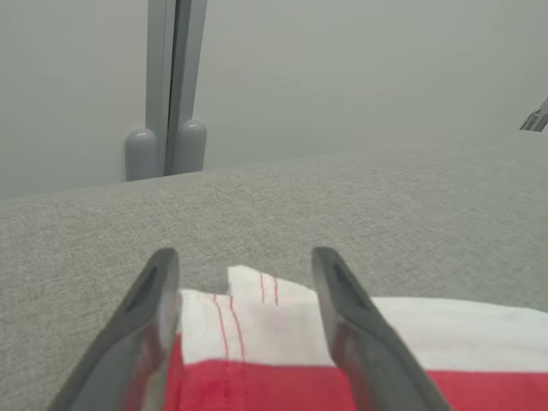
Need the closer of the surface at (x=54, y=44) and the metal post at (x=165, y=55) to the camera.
surface at (x=54, y=44)
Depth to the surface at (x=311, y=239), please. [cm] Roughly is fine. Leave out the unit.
18
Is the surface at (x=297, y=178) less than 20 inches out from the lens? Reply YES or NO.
YES
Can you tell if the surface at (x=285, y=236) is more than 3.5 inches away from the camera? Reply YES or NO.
YES
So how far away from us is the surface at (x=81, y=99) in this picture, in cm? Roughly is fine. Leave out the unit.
41
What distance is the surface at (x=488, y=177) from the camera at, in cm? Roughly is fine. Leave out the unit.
32
